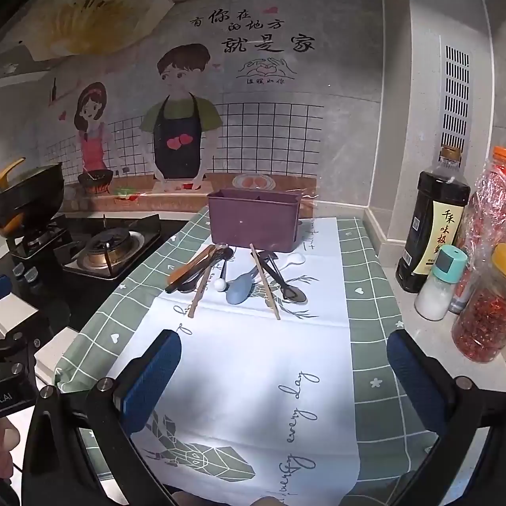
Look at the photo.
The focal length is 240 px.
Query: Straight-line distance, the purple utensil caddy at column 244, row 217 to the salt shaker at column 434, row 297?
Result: Roughly 378 millimetres in a straight line.
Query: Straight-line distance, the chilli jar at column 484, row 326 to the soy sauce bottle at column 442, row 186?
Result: Roughly 216 millimetres in a straight line.
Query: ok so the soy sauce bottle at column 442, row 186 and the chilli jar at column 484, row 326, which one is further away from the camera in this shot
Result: I think the soy sauce bottle.
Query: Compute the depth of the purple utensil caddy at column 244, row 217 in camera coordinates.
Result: About 479 millimetres from the camera.
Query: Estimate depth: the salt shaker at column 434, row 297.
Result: The depth is 332 millimetres.
